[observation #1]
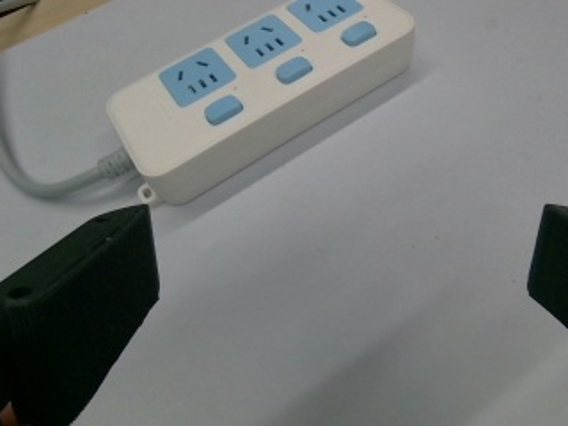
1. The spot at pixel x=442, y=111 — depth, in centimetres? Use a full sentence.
The depth of the spot at pixel x=442, y=111 is 20.5 cm.
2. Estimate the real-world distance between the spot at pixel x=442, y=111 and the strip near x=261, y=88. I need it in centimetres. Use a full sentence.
Measured point to point, the spot at pixel x=442, y=111 and the strip near x=261, y=88 are 9.9 cm apart.
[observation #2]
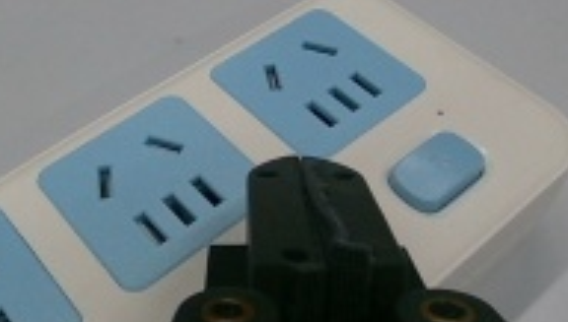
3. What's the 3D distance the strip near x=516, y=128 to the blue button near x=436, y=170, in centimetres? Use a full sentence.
From the strip near x=516, y=128 to the blue button near x=436, y=170 it is 2.1 cm.
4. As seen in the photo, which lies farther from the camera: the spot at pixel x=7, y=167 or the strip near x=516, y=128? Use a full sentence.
Out of the spot at pixel x=7, y=167 and the strip near x=516, y=128, the one further from the camera is the spot at pixel x=7, y=167.
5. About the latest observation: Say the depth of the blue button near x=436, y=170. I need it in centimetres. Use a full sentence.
The blue button near x=436, y=170 lies at roughly 12.1 cm from the camera.
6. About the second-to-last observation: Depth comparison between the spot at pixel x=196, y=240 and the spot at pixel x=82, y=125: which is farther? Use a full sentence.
Comparing the spot at pixel x=196, y=240 with the spot at pixel x=82, y=125, the object at greater depth is the spot at pixel x=82, y=125.
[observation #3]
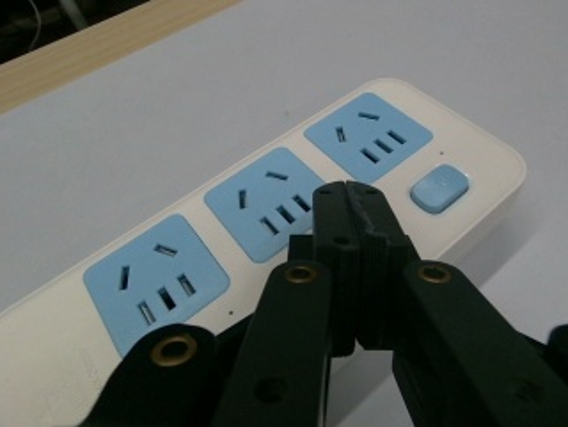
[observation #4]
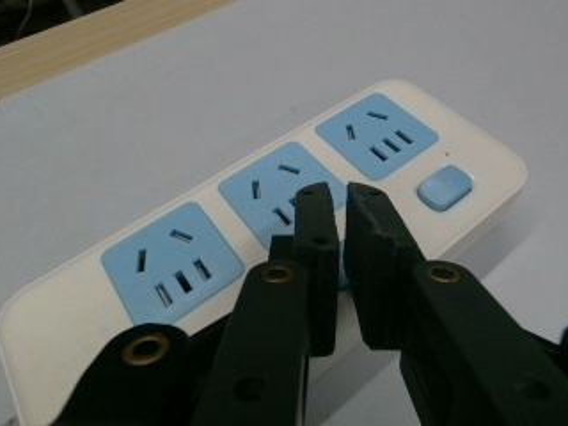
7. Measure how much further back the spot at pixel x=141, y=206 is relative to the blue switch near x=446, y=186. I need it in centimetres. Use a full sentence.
The camera's distance to the spot at pixel x=141, y=206 is greater than its distance to the blue switch near x=446, y=186 by 4.6 cm.
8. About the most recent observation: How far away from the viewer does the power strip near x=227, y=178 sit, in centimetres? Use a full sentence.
The estimated depth of the power strip near x=227, y=178 from the camera is 13.3 cm.
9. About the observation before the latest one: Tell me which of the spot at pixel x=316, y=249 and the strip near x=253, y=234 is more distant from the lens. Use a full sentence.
In terms of distance to the camera, between the spot at pixel x=316, y=249 and the strip near x=253, y=234 the larger belongs to the strip near x=253, y=234.
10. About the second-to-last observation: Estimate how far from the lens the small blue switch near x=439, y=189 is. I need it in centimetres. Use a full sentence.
The small blue switch near x=439, y=189 is at a depth of 11.5 cm.
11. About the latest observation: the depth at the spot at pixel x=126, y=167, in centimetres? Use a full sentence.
Seen from the camera, the spot at pixel x=126, y=167 lies at a depth of 18.2 cm.
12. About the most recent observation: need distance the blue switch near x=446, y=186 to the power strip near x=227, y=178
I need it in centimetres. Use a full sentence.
In the real scene, the blue switch near x=446, y=186 and the power strip near x=227, y=178 are separated by 7.3 cm, point to point.
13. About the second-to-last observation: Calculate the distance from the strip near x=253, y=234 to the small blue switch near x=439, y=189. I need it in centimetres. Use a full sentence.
A straight line from the strip near x=253, y=234 to the small blue switch near x=439, y=189 would be 5.9 cm long.
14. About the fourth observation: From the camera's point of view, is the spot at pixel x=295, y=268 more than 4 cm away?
Yes
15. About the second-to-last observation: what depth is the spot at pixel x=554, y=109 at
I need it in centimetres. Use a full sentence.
The spot at pixel x=554, y=109 is at a depth of 16.5 cm.
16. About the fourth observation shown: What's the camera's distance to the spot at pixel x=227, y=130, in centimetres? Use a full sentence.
Measured from the camera, the spot at pixel x=227, y=130 is 18.9 cm away.
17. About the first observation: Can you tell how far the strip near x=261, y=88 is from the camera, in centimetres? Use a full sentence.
Along the camera's viewing axis, the strip near x=261, y=88 is 19.7 cm out.
